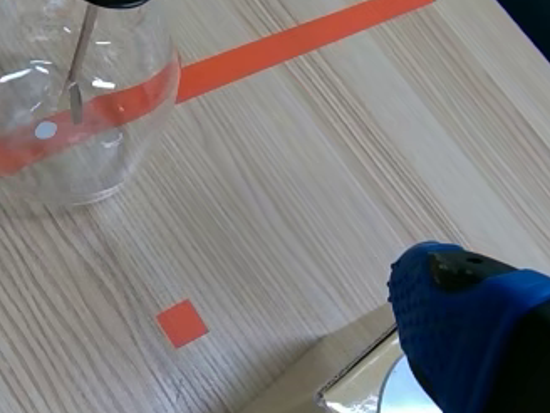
Of the spot at pixel (477, 282) and the spot at pixel (306, 99), the one with the larger depth is the spot at pixel (306, 99).
Looking through the camera, the spot at pixel (472, 47) is about 49.8 centimeters away.
The camera sees the spot at pixel (379, 52) at a depth of 45.4 centimeters.
Of the spot at pixel (413, 309) and the spot at pixel (480, 158), the more distant from the viewpoint is the spot at pixel (480, 158).
The spot at pixel (136, 98) lies at roughly 26.1 centimeters from the camera.
